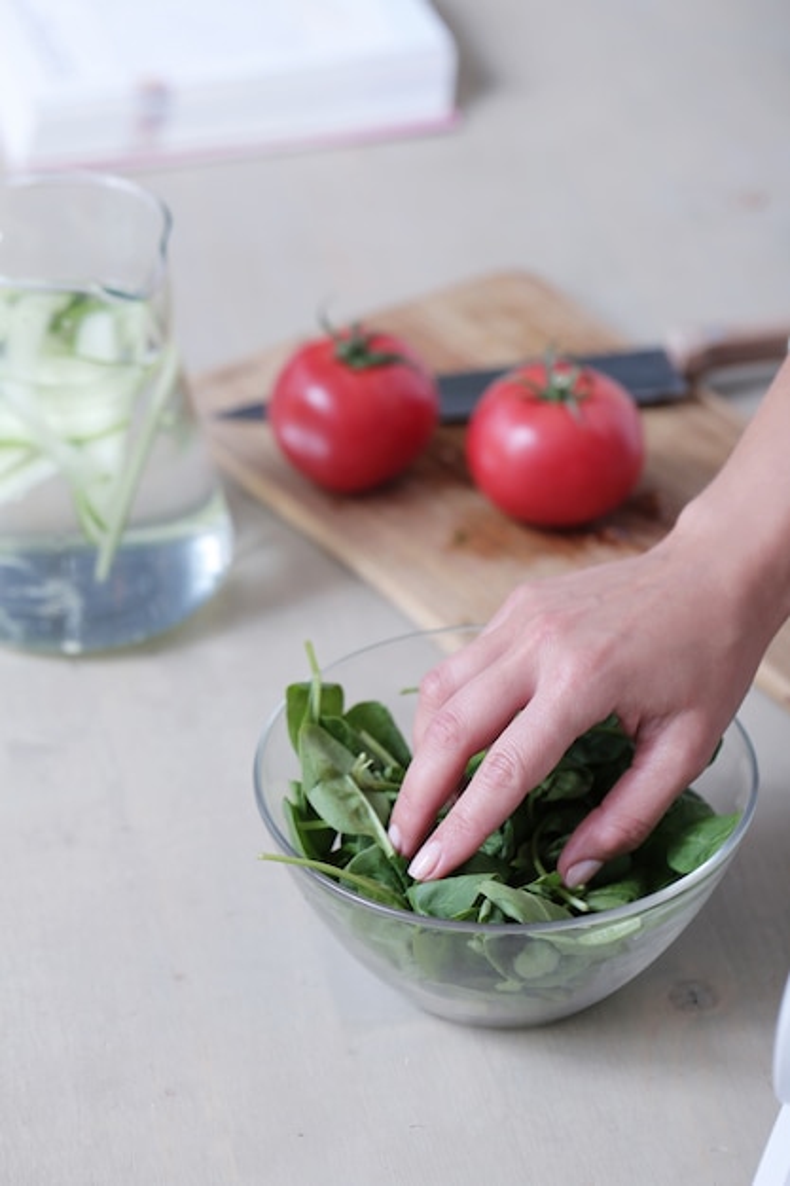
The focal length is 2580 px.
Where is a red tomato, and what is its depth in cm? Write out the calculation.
Pixel: (556, 444)
Opposite edges: (466, 442), (643, 446)
Span in the image = sqrt((643 - 466)**2 + (446 - 442)**2) = 177 px
Physical span ~ 8.7 cm
Depth = focal length * physical span / span in the image = 2580 * 8.7 / 177 = 126.8 cm
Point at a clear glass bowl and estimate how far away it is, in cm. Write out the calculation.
Pixel: (493, 950)
Opposite edges: (254, 779), (660, 953)
Span in the image = sqrt((660 - 254)**2 + (953 - 779)**2) = 442 px
Physical span ~ 16.2 cm
Depth = focal length * physical span / span in the image = 2580 * 16.2 / 442 = 94.6 cm
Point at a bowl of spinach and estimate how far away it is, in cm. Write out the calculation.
Pixel: (508, 878)
Opposite edges: (254, 775), (690, 919)
Span in the image = sqrt((690 - 254)**2 + (919 - 775)**2) = 459 px
Physical span ~ 17.3 cm
Depth = focal length * physical span / span in the image = 2580 * 17.3 / 459 = 97.2 cm
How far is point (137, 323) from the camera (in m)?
1.16
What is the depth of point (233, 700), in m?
1.19
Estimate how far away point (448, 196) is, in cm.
165.0
